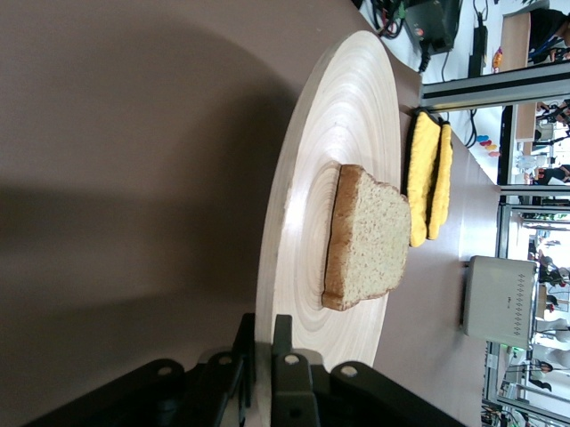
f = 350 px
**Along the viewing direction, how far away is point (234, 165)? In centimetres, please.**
about 26.7 centimetres

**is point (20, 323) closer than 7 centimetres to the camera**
no

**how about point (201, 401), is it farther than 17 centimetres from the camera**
no

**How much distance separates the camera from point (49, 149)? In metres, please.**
about 0.168 metres

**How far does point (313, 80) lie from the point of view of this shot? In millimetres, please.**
about 163 millimetres

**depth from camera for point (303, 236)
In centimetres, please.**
about 21.1 centimetres

